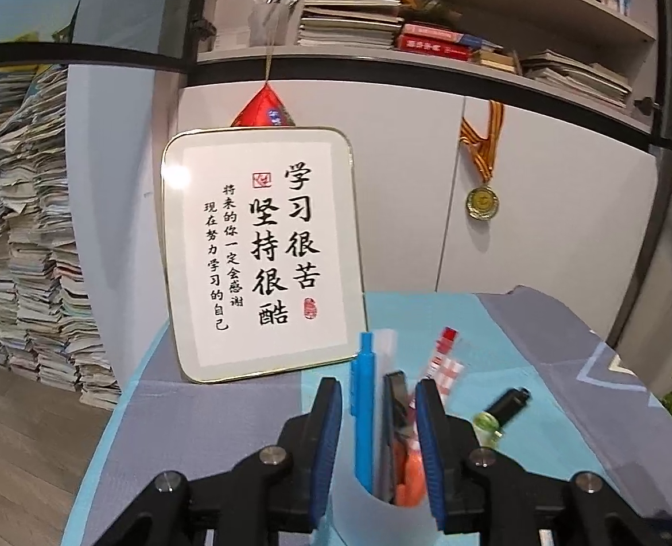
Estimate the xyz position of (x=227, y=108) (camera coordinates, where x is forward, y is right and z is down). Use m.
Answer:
(0.563, -0.201, -0.295)

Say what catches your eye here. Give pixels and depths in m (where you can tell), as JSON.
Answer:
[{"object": "blue pen", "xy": [362, 414], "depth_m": 0.165}, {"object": "framed calligraphy sign", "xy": [267, 253], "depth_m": 0.332}, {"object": "frosted white pen cup", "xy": [384, 526]}, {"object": "medal", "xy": [482, 202], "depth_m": 0.609}]

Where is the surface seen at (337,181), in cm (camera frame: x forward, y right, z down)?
(35.4, 0.0, -9.4)

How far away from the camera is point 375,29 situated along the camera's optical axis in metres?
0.554

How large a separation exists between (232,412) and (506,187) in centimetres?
60.4

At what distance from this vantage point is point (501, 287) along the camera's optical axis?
69.6cm

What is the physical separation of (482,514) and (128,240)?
28.05 inches

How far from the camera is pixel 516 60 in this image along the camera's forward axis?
0.668 m

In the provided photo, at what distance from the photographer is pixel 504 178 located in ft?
1.979

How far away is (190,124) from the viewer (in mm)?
576

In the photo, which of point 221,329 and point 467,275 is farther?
point 467,275

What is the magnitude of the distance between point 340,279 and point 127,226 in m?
0.486

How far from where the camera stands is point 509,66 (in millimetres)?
581

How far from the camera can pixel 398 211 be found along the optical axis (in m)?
0.640

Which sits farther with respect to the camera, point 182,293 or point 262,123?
point 262,123

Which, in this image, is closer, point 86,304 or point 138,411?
point 138,411

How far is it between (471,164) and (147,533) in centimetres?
66.9

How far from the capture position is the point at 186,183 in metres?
0.309
